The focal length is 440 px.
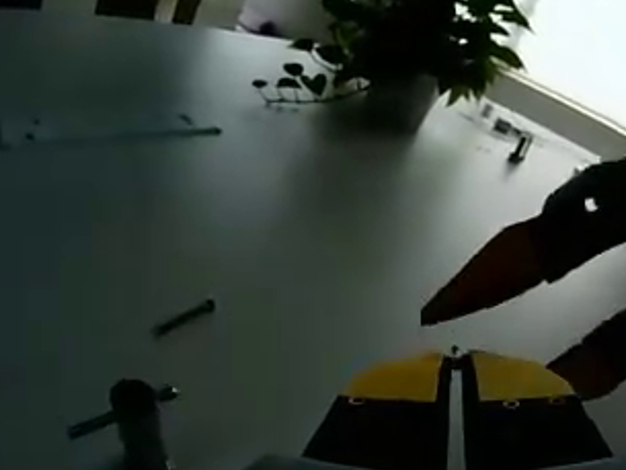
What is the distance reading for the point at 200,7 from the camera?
9.219 ft

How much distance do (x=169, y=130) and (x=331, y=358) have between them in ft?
1.14

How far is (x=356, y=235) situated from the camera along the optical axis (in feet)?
1.45

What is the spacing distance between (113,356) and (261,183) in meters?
0.27

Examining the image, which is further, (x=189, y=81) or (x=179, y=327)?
(x=189, y=81)

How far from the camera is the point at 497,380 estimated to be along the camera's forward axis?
0.09 meters

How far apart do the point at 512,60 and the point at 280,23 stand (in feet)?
10.06

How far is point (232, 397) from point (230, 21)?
10.683ft

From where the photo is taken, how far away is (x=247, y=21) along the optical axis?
3.62m

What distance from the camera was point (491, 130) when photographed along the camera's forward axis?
1.19 metres

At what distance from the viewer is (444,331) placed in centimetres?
34.7

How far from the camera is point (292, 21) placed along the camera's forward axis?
323.9 cm

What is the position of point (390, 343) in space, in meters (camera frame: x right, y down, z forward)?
(0.055, 0.082, 0.319)

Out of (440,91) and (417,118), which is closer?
(440,91)

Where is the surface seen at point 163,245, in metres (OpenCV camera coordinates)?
(-0.121, 0.011, 0.335)

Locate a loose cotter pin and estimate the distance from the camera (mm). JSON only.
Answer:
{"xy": [185, 317], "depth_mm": 282}

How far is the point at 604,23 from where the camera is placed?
1746 mm

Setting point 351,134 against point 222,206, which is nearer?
point 222,206
